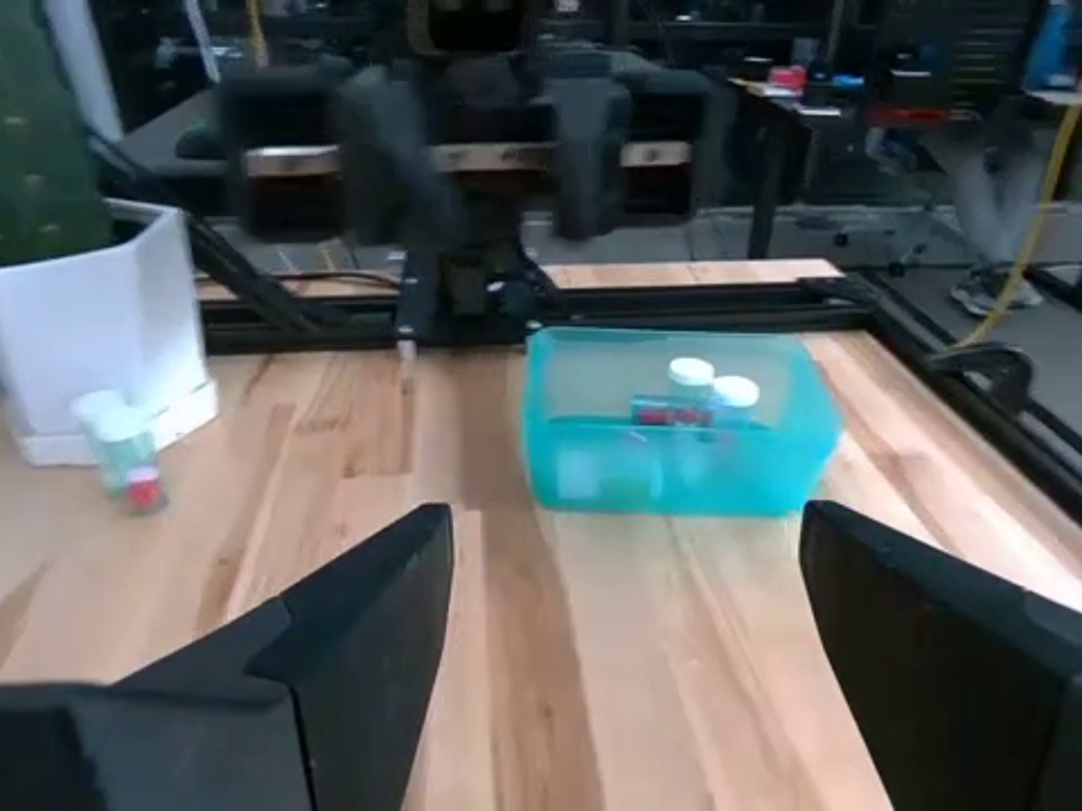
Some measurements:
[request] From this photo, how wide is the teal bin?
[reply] 0.176 metres.
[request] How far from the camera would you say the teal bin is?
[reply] 0.414 metres.
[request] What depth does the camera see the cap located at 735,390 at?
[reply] 0.438 metres.
